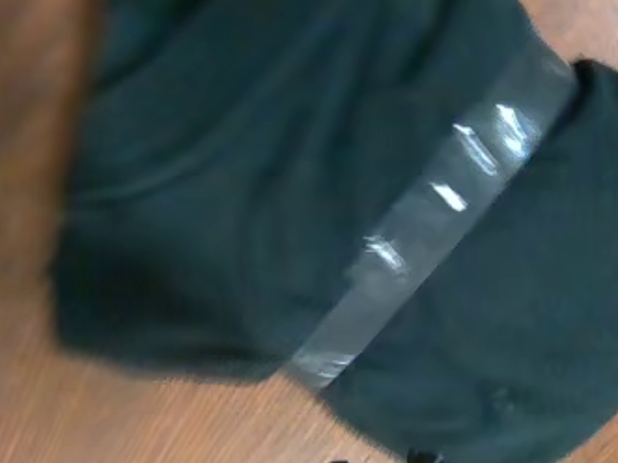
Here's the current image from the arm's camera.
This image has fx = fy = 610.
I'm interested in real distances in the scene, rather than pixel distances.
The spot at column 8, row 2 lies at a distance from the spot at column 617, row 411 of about 0.205 meters.
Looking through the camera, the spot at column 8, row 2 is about 0.162 meters away.
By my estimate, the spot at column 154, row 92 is 0.161 meters from the camera.
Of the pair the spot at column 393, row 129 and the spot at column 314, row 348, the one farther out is the spot at column 314, row 348.
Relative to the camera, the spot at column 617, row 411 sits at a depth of 0.177 meters.
